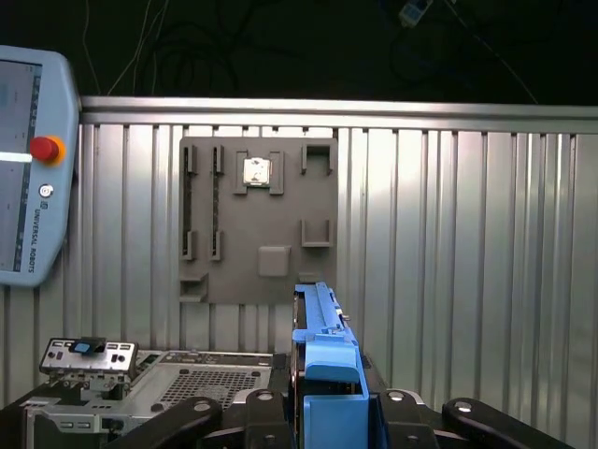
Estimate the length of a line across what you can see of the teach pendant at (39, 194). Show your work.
True size ≈ 29.1 cm
Opposite edges: (39, 50), (39, 283)
Size in pixels = 283 - 50 = 233 px
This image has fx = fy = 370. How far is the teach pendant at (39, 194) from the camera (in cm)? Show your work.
Depth = focal length · true size / size in pixels = 370 · 29.1 / 233 = 46.2 cm
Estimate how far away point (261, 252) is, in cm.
34.6
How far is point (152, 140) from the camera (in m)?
0.487
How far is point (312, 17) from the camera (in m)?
1.304
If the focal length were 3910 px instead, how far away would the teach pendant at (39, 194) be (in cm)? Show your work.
Depth = focal length · true size / size in pixels = 3910 · 29.1 / 233 = 488.3 cm
